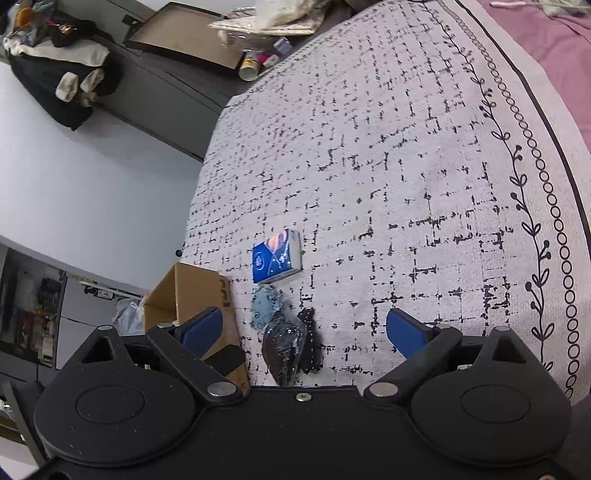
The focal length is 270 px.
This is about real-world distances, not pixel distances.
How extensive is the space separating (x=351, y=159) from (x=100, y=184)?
1447 mm

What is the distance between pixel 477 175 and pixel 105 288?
176.6 centimetres

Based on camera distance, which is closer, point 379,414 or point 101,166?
point 379,414

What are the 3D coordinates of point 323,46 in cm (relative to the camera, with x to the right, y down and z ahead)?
(4.1, -39.3, 44.8)

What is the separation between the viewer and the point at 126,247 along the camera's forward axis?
1.257 m

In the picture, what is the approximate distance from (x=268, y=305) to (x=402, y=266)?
0.169m

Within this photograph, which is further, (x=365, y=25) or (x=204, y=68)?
(x=204, y=68)

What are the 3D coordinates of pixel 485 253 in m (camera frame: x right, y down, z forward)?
(0.141, 0.008, 0.180)

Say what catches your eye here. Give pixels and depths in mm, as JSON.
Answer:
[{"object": "tissue pack", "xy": [275, 257], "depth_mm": 325}, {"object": "box", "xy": [192, 292], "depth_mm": 355}]

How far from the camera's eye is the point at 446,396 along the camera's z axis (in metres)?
0.049

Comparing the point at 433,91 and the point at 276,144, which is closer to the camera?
the point at 433,91

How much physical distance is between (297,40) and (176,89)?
2.786ft

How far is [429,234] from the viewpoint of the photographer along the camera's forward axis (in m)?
0.219

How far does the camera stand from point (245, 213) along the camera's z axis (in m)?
0.436

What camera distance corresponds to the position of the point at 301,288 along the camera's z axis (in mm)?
312

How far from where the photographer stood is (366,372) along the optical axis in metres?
0.220

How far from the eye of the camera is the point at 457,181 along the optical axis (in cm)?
21.1

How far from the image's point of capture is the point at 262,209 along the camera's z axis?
1.338 feet
